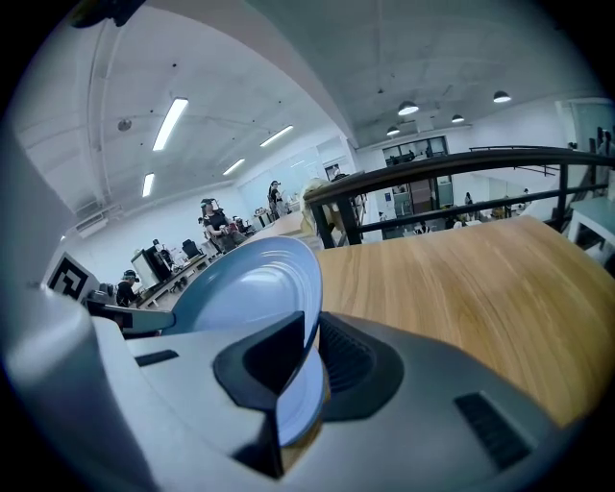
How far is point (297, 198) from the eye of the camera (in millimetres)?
4615

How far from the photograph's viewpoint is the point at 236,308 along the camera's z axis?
0.173 metres

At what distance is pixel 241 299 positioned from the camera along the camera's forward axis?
0.597 feet

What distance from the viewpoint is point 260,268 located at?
20.4 cm

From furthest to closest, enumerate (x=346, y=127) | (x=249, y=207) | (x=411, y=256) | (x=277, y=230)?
(x=249, y=207)
(x=346, y=127)
(x=277, y=230)
(x=411, y=256)

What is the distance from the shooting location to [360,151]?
17.298ft

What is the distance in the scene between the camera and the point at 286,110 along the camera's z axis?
3.585 metres

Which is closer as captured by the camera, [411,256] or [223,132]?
[411,256]

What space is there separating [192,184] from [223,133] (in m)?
2.425

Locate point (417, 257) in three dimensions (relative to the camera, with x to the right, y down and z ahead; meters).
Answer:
(0.317, 0.046, 0.384)

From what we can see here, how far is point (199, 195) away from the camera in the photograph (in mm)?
4656

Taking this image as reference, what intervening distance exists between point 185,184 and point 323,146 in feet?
17.158

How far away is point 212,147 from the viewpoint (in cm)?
373.1

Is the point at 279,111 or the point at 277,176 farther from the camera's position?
the point at 277,176

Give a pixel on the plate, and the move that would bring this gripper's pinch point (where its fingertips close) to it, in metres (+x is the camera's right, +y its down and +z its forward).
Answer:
[244, 289], offset (-0.093, 0.016, 0.086)

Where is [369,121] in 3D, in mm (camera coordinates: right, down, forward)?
(2120, -4557, 4331)

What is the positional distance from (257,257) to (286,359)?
167 mm

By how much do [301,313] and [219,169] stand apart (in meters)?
7.256
